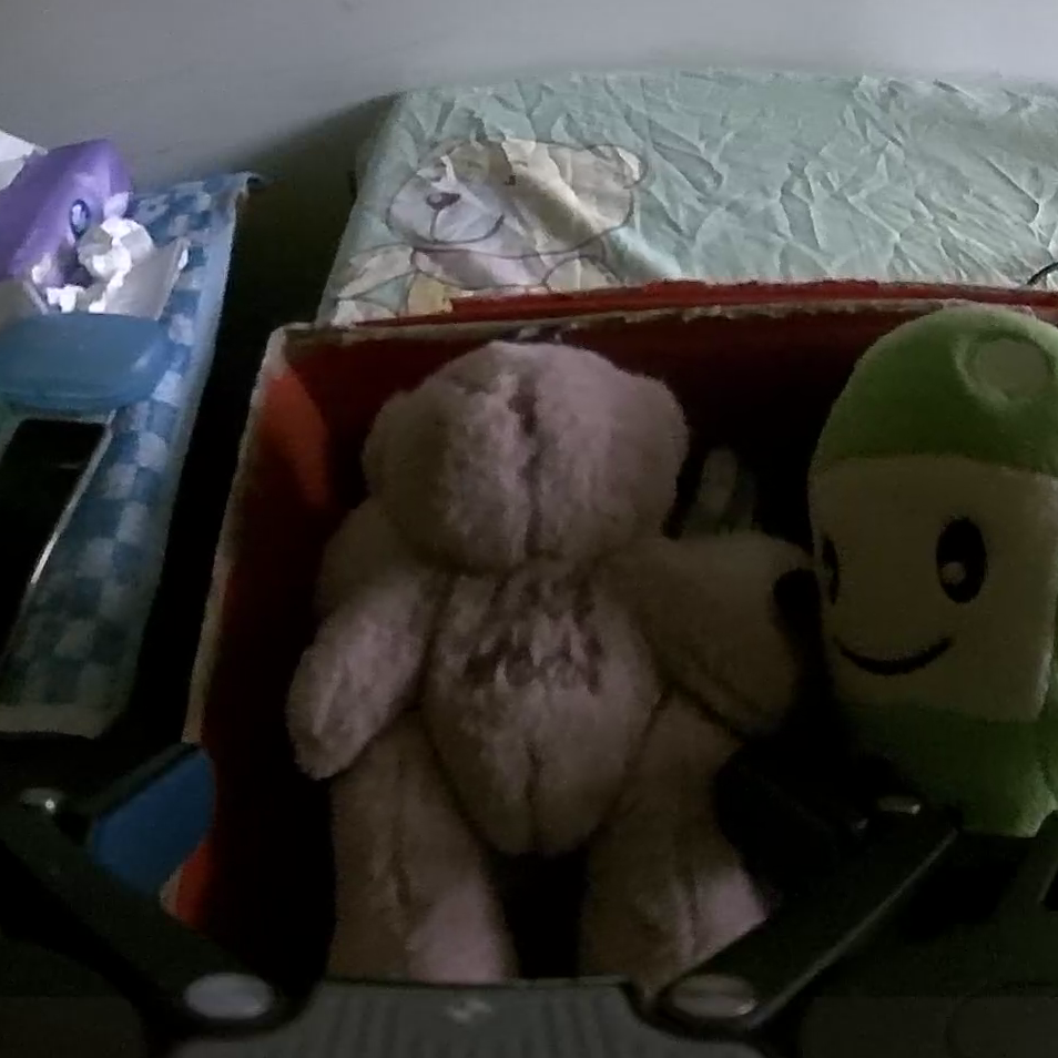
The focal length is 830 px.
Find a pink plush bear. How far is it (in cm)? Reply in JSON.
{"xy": [526, 670], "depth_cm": 15.0}
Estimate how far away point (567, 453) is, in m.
0.15
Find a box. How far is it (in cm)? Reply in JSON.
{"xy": [754, 365], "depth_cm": 21.7}
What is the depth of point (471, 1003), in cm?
6.0
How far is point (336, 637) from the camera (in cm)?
16.1
